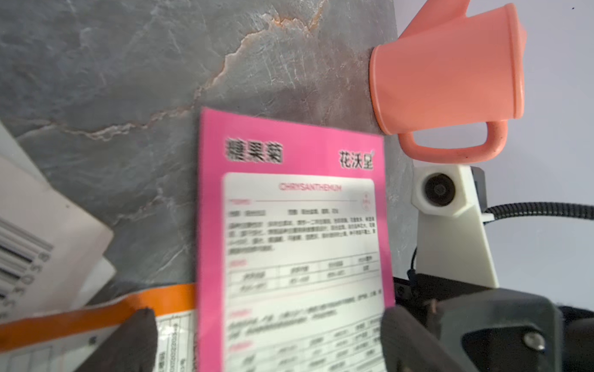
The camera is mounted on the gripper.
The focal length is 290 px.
How far from the camera would you say the seed packet at (298, 227) is? (in mm) Answer: That's 131 mm.
Please tell me the depth of the orange packet at (25, 332) as seen from the camera. (in mm) Answer: Estimated at 70 mm.
distance camera the point at (171, 302)
(in mm) Answer: That's 106 mm.
